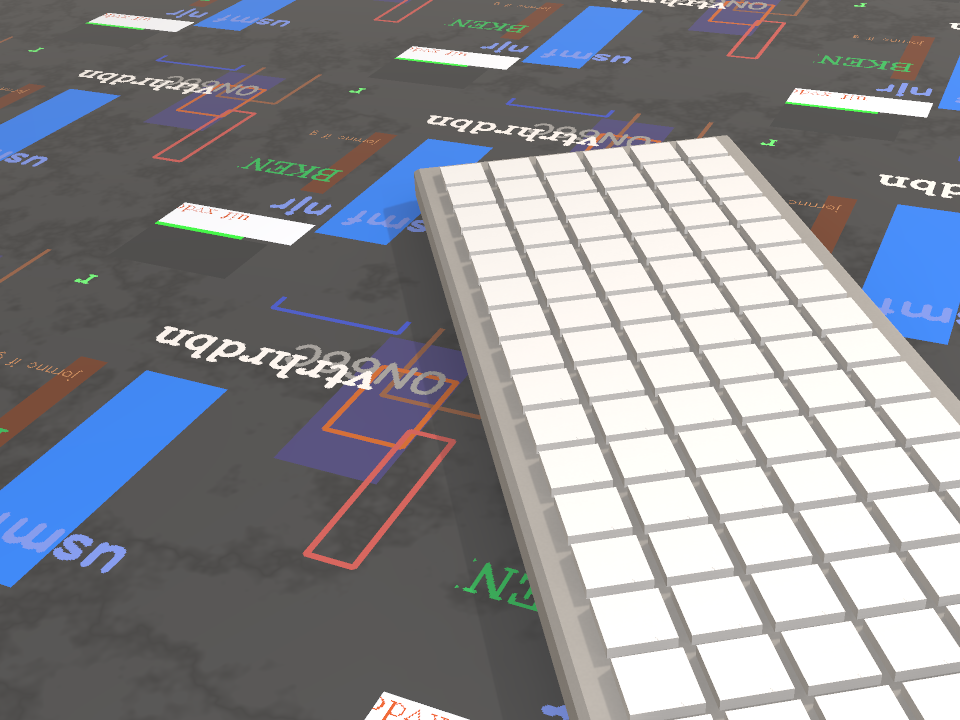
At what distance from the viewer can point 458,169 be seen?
49.2 cm

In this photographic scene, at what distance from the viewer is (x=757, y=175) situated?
48.2cm

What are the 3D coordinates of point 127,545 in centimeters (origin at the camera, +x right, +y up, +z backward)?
(-9.3, -4.9, -33.7)

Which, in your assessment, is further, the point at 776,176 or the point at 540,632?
the point at 776,176

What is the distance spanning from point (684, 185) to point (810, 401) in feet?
0.472

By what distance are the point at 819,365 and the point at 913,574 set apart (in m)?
0.085

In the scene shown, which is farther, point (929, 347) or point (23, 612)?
point (929, 347)

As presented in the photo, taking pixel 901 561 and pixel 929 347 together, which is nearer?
pixel 901 561

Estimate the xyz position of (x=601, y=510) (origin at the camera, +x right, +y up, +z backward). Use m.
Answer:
(0.030, -0.037, -0.314)

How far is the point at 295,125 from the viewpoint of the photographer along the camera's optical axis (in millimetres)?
584

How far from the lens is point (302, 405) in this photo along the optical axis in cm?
39.0

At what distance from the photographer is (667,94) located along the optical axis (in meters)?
0.596

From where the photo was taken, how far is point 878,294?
1.412 feet

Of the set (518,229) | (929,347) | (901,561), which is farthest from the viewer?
(518,229)

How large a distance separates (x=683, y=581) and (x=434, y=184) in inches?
9.32

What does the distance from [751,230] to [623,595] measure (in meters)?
0.189

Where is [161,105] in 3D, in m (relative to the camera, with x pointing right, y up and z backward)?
(-0.154, 0.123, -0.614)

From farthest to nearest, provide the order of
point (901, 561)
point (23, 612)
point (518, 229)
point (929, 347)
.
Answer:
1. point (518, 229)
2. point (929, 347)
3. point (23, 612)
4. point (901, 561)

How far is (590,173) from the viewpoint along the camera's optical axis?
0.491m

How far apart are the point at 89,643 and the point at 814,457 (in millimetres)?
188

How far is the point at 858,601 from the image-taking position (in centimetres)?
28.3

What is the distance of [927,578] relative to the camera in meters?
0.288

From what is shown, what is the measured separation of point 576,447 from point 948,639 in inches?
4.14
